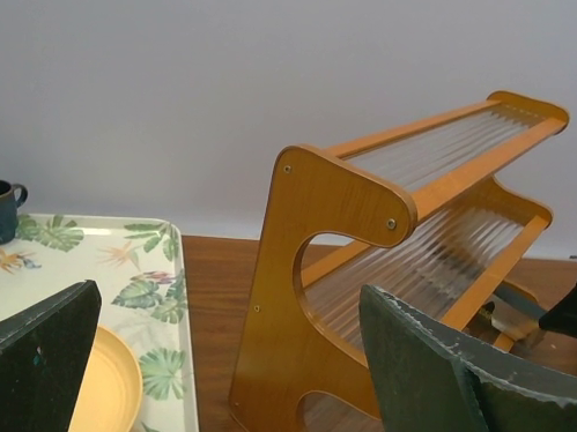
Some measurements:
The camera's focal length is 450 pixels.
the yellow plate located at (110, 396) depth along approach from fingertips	91 millimetres.
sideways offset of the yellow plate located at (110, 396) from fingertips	Left 136 millimetres.
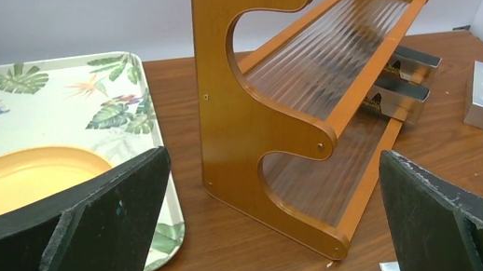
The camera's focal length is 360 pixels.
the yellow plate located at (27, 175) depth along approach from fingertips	139 millimetres.
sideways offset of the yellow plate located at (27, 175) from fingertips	Left 308 millimetres.
